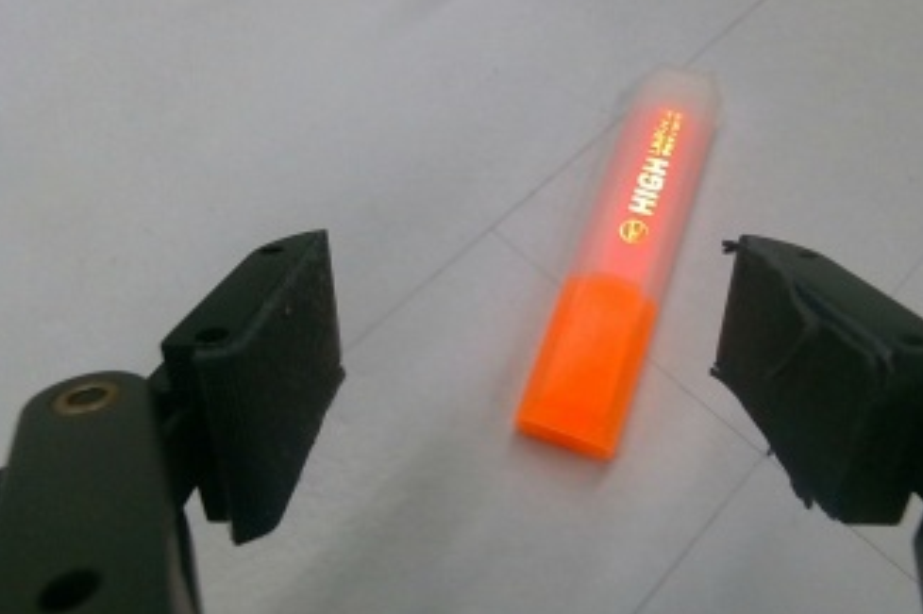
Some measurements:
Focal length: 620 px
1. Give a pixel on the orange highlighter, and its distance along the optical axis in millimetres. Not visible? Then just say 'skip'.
(627,278), 151 millimetres
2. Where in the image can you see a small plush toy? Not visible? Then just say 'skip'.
skip
